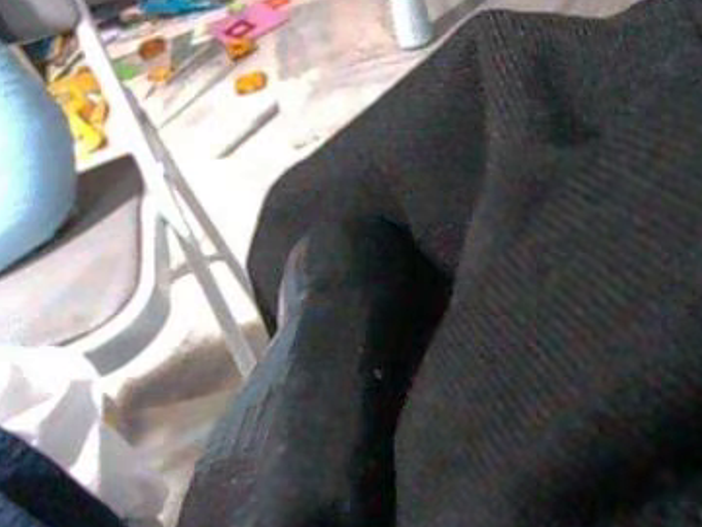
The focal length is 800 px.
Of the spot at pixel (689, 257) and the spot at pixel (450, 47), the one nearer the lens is the spot at pixel (689, 257).
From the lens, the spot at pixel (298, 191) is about 10.9 cm away.
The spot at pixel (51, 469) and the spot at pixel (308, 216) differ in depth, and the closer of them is the spot at pixel (308, 216).
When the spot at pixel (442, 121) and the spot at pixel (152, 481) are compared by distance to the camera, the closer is the spot at pixel (442, 121).
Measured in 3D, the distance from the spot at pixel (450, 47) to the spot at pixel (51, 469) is 21.4 cm.
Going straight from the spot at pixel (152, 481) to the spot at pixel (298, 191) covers 25.3 cm.
